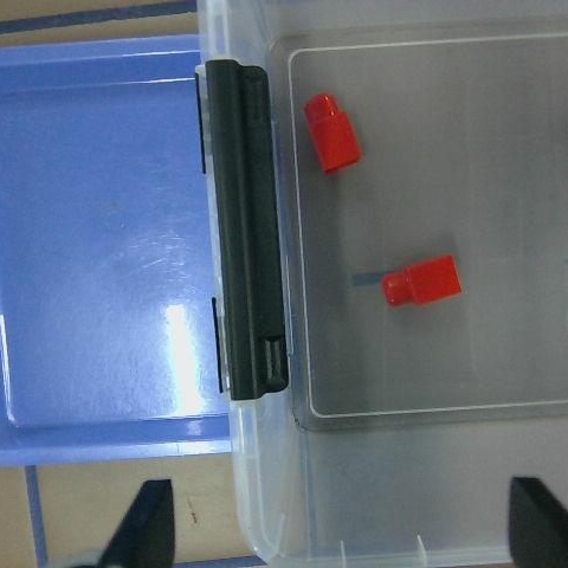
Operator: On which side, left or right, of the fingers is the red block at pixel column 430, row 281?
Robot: Right
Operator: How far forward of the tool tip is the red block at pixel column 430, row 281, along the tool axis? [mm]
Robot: 264 millimeters
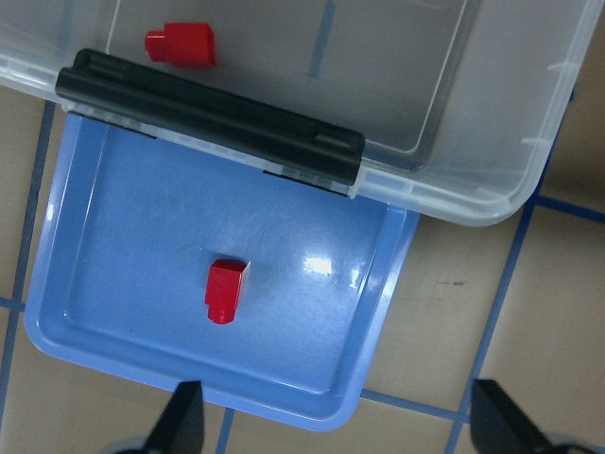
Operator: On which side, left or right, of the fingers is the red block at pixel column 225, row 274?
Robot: Left
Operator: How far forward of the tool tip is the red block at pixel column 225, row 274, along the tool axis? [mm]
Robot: 251 millimeters
